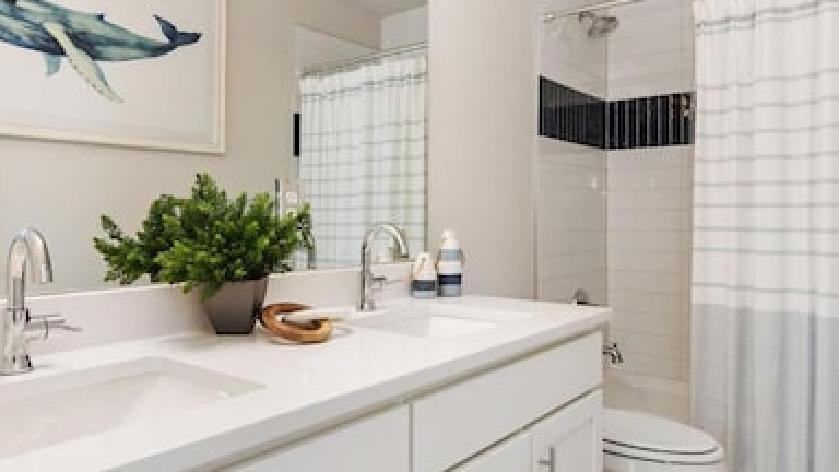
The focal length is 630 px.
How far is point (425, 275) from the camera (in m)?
1.77
